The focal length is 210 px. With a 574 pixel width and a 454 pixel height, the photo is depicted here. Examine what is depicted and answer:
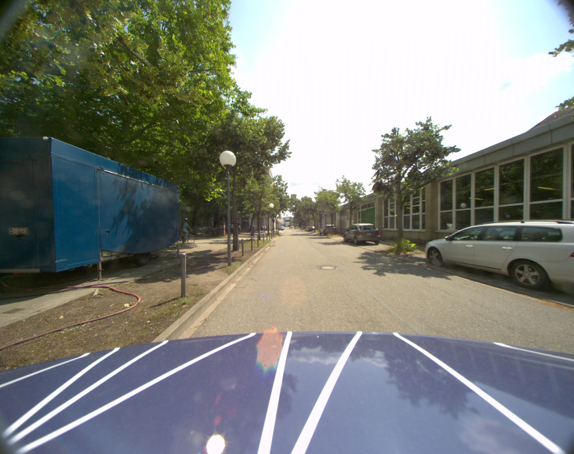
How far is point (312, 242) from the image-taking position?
2018 centimetres

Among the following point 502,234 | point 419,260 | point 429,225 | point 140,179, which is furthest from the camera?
point 429,225

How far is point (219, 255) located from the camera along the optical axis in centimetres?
1046

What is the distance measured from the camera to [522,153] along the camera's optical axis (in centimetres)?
770

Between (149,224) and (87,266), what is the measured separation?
2264 millimetres

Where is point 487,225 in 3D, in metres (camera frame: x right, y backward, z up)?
(10.47, -10.60, 0.05)

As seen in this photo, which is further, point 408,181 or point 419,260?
point 408,181

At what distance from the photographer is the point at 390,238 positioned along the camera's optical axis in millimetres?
18775

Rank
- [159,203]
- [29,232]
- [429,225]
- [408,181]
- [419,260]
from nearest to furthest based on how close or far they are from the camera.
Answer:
[29,232], [159,203], [419,260], [408,181], [429,225]

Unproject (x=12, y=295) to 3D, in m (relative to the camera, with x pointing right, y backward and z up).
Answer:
(-5.58, -4.29, -1.39)

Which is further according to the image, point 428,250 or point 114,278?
point 428,250

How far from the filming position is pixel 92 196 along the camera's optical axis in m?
4.83

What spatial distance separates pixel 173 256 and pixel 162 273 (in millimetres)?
3619

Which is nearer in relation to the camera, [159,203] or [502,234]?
[502,234]

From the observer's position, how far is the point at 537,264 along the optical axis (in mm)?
4195

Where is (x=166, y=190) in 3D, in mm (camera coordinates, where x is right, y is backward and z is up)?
(-4450, -7777, 1365)

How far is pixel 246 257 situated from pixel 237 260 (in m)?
1.12

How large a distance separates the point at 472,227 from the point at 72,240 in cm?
1502

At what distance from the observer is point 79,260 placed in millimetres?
4521

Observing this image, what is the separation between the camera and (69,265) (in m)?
4.30

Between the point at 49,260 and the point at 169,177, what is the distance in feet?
24.5

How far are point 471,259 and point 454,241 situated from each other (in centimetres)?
94

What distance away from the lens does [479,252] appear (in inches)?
215
